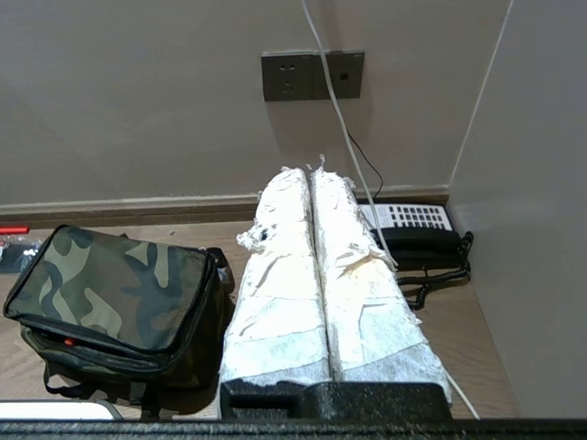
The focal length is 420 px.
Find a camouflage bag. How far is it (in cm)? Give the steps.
Pixel: (116, 301)
Edge pixels: (102, 384), (129, 238)
Span in pixels = √((129 − 102)² + (384 − 238)²) = 148 px
True span ≈ 24.0 cm
Distance = focal length × true span / span in pixels = 420 × 24.0 / 148 = 68.1 cm
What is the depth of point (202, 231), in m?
0.990
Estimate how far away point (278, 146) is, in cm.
86.6
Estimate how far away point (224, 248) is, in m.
0.956
